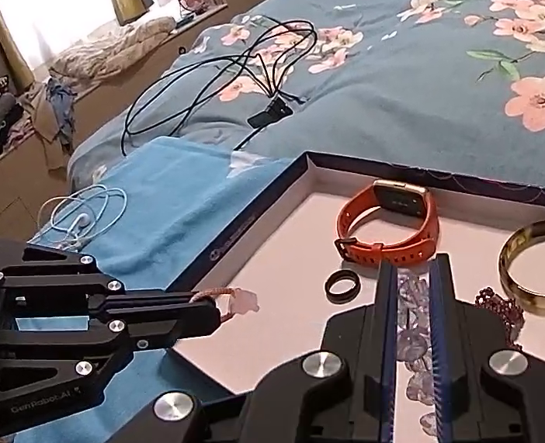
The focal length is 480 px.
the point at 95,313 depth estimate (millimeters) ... 209
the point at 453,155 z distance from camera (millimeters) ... 460
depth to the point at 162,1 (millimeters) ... 2511
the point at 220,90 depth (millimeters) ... 900
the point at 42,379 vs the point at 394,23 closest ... point at 42,379
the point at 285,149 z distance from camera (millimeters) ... 594
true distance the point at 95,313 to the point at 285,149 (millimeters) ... 419
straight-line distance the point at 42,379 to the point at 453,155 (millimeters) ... 423
